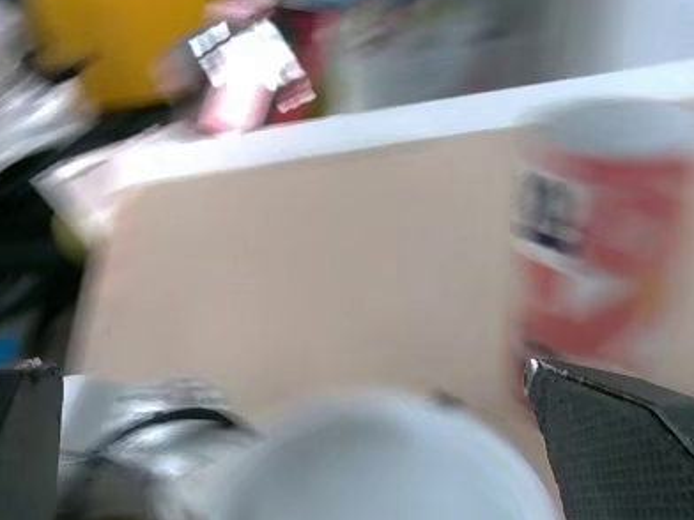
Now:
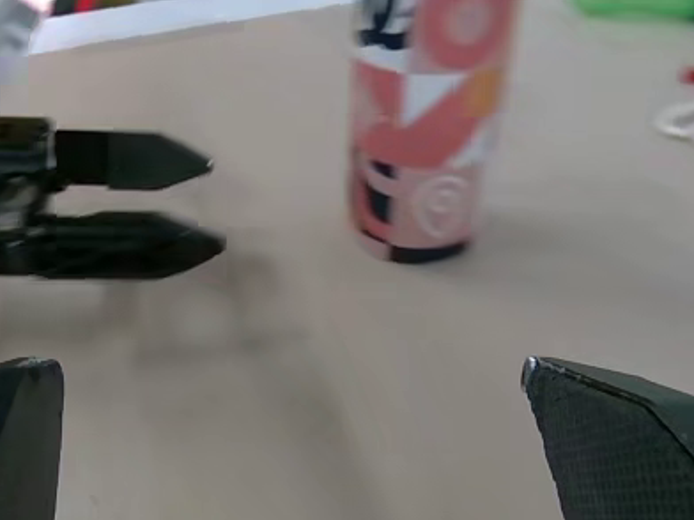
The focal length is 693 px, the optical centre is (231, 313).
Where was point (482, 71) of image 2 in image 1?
[640, 274]
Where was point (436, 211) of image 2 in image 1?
hidden
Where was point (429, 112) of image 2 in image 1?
[583, 306]
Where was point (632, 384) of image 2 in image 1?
on the gripper
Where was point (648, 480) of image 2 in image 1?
on the gripper
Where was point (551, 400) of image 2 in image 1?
on the gripper
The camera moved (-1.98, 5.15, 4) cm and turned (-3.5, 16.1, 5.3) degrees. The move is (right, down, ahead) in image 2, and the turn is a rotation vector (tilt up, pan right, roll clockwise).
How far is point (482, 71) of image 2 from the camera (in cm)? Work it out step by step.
Match in image 1: (640, 274)
Lens distortion: small
Without the rotation = (640, 274) rotated by (3.5, -16.1, -5.3) degrees = (405, 212)
Parallax in y = 212 - 71 = 141 px
Pixels from centre = 212 - 313 = -101 px
Depth = (focal length * move down - pixels from centre * move ahead) / parallax = (693 * 5.15 - (-101) * 4) / 141 = (3568.95 - (-404)) / 141 = 3972.95 / 141 = 28.2 cm
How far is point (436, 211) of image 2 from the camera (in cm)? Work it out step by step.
Match in image 1: hidden, so can't triangulate
Estimated depth ≈ 31.4 cm
